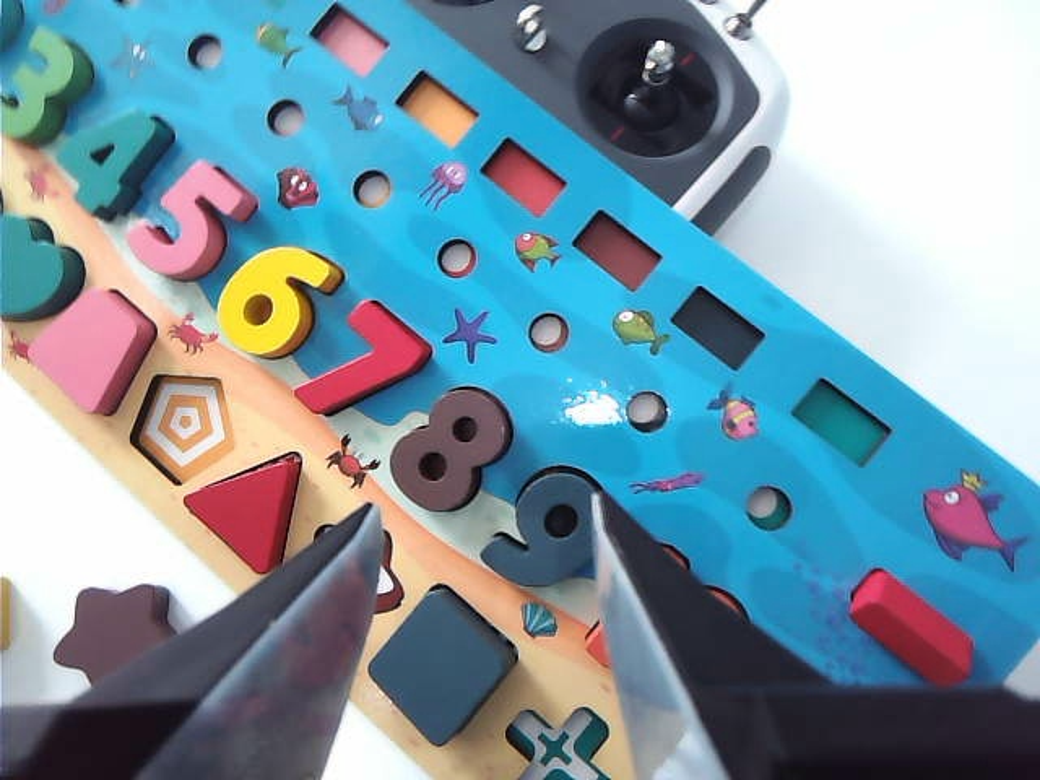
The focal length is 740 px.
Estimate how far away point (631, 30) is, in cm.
25.8
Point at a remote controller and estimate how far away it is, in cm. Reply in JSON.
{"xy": [650, 90], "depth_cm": 25.7}
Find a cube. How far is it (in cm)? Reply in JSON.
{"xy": [442, 663], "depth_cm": 21.8}
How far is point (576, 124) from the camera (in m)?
0.249
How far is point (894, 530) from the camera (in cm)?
21.3
